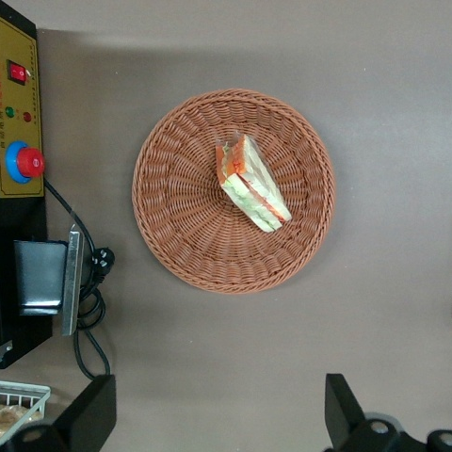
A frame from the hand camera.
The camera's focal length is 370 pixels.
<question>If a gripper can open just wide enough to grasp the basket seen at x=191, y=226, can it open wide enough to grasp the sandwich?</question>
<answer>yes</answer>
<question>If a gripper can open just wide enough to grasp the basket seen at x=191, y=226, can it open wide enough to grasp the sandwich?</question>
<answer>yes</answer>
